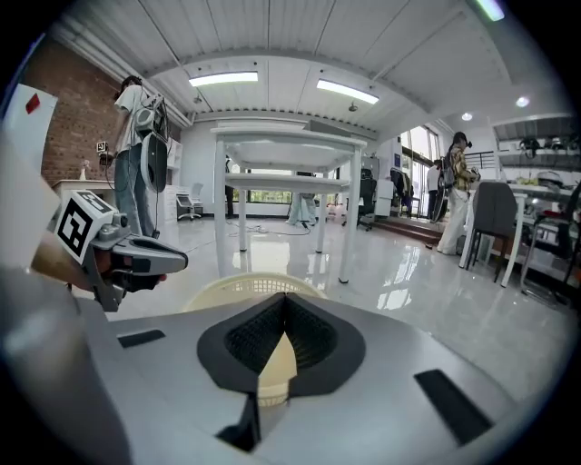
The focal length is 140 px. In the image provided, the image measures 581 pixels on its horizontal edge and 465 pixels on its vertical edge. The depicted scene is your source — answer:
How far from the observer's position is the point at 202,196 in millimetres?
3363

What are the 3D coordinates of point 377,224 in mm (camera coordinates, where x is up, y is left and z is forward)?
(48, -2354, 3260)

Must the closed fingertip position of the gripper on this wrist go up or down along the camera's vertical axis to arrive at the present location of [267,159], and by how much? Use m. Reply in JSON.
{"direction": "up", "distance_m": 0.560}

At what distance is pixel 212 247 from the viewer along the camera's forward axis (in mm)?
1212

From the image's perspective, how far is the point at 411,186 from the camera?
3850 millimetres

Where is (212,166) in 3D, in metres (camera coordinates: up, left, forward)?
(1.643, 2.071, 3.296)

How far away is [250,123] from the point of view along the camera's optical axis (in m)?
3.267

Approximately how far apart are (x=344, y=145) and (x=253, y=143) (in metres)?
0.454

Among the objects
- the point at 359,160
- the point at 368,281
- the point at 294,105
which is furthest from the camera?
the point at 294,105

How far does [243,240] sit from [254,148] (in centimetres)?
77.3

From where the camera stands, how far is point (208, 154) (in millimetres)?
3205

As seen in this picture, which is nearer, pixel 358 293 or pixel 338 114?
pixel 358 293

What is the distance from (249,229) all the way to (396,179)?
15.211 feet

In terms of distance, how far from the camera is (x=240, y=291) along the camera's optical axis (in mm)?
319

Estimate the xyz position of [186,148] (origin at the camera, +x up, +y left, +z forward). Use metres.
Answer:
(2.208, 2.880, 3.020)

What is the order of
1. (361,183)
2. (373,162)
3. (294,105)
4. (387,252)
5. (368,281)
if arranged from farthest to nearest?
(373,162) → (294,105) → (361,183) → (387,252) → (368,281)

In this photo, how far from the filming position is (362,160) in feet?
10.899

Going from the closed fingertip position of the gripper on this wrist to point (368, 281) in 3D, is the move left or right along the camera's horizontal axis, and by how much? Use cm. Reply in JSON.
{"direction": "right", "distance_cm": 52.0}

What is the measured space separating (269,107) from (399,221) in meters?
4.529

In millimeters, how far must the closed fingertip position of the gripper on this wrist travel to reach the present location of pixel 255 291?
272

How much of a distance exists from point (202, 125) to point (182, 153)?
0.990m

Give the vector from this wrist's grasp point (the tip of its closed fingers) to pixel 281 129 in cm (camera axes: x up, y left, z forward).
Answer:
(51.0, 2.4, 45.8)

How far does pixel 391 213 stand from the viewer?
3982mm

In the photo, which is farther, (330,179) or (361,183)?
(361,183)

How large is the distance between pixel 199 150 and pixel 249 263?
3.907 metres

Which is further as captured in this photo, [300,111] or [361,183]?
[300,111]

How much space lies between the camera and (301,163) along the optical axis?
1.028m
